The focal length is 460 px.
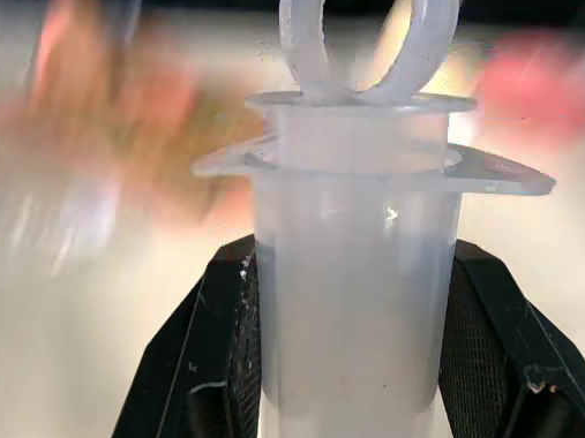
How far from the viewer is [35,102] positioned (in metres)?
0.399

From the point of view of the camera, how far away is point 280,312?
8.3 cm

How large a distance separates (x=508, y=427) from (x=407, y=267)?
0.027m

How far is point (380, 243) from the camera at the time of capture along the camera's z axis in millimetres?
74

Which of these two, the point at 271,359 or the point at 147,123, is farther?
the point at 147,123

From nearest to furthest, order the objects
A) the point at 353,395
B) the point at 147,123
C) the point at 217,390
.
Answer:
the point at 217,390, the point at 353,395, the point at 147,123

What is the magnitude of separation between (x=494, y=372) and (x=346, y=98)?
48 millimetres

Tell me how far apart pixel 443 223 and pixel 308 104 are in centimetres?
3.0

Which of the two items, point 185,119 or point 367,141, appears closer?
point 367,141

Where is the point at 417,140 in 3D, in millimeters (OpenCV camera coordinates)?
(20, -13, 73)

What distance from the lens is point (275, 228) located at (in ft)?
0.260

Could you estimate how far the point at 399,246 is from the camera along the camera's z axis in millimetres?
74

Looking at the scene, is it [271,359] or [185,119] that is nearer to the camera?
[271,359]

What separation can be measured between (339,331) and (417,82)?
1.72 inches

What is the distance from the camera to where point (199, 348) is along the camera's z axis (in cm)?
6.5

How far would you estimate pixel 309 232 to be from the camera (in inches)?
2.99

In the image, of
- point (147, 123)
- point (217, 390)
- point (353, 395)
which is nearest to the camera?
point (217, 390)

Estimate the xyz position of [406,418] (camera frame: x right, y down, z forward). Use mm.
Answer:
(22, 39, 87)

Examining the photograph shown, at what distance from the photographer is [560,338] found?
63mm

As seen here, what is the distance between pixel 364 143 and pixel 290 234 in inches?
0.77

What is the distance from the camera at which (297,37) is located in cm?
7.2

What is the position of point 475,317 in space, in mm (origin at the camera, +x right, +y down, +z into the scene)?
(29, 16, 71)

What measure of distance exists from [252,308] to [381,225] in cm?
2.8
